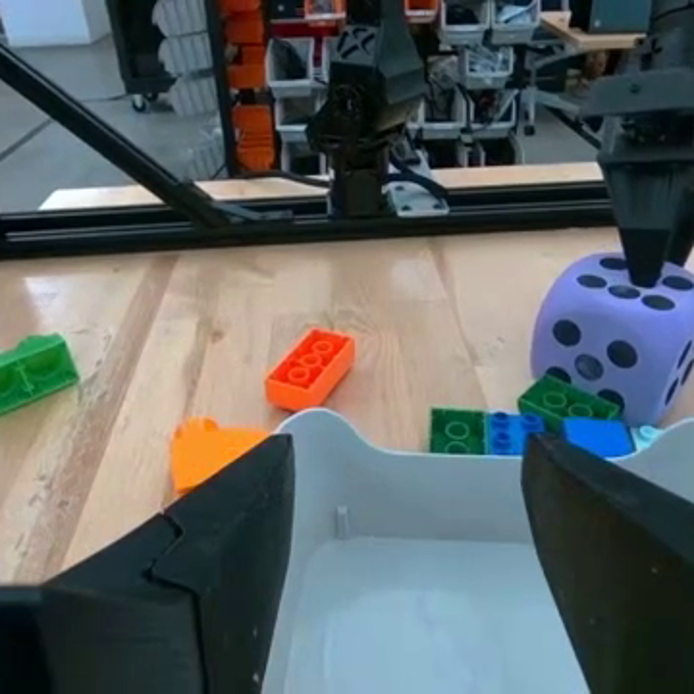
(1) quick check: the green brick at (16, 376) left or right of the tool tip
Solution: Left
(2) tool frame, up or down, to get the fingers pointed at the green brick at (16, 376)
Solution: Down
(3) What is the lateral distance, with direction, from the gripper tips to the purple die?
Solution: 14.3cm right
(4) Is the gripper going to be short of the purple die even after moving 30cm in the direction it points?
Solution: No
